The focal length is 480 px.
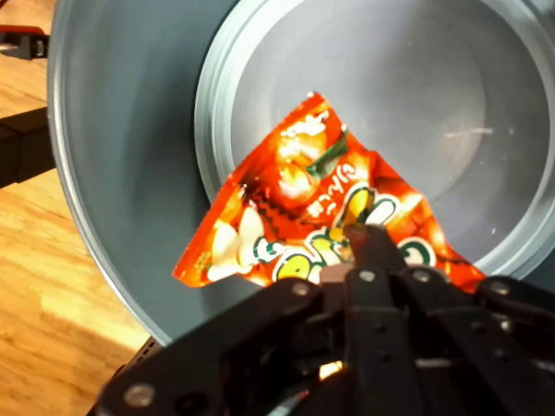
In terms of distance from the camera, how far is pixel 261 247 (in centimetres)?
17.1

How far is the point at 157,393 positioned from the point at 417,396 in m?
0.04

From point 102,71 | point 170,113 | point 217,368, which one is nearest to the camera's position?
point 217,368

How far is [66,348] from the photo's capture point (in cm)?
180.2

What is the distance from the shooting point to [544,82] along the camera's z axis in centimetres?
24.8

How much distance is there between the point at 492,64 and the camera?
0.27 metres

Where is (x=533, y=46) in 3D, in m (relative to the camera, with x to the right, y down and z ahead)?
(0.130, -0.082, 0.242)

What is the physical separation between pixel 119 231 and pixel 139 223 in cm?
1.4

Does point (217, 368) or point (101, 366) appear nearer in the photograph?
point (217, 368)

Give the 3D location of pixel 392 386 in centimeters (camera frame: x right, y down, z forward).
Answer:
(1.9, 3.0, 7.8)

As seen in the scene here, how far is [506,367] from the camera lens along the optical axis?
0.280ft

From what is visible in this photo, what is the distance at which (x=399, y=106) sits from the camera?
0.984 ft

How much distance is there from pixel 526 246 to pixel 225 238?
0.18 metres

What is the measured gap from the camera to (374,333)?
96 millimetres

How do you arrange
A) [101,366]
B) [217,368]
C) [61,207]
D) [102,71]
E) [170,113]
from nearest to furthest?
[217,368] < [102,71] < [170,113] < [61,207] < [101,366]

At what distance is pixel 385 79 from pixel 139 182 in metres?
0.16

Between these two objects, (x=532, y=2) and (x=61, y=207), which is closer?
(x=532, y=2)

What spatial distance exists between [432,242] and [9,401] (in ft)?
7.67

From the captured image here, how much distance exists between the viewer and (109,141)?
23.8 centimetres

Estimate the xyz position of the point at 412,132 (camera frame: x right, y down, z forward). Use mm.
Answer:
(86, -48, 305)

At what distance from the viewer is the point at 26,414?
2.02 metres

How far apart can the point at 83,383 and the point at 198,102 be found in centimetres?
186.6
